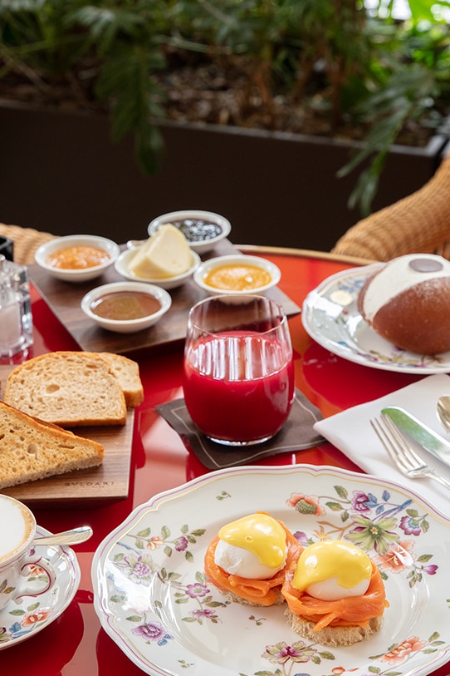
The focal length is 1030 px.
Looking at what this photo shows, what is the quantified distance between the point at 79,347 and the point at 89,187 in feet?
6.07

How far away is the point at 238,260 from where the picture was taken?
1406mm

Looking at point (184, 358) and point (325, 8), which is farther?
point (325, 8)

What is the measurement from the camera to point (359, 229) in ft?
5.70

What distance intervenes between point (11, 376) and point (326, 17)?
5.66 ft

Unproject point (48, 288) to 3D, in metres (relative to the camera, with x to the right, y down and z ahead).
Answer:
(-0.24, -0.07, 1.40)

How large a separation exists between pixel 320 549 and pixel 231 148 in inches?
82.2

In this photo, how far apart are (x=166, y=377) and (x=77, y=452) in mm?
263

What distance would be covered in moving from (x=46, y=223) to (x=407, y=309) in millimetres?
2082

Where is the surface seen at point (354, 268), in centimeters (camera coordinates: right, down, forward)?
(19, -10, 151)

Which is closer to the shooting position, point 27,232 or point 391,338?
point 391,338

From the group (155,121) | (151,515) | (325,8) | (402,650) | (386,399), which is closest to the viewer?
(402,650)

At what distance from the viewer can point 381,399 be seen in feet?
3.83

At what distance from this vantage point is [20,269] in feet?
4.20

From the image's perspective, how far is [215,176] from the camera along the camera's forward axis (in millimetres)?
2887

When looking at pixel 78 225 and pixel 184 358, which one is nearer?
pixel 184 358

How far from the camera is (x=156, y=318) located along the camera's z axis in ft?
4.19

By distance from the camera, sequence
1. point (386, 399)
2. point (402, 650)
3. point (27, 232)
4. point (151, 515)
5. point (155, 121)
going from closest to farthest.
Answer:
point (402, 650) < point (151, 515) < point (386, 399) < point (27, 232) < point (155, 121)

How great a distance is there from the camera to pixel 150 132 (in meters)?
2.58

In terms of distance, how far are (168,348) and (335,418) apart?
0.27 meters

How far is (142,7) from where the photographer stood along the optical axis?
2633mm

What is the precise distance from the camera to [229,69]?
120 inches

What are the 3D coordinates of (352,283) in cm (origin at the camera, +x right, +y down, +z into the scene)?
(18, -8, 143)
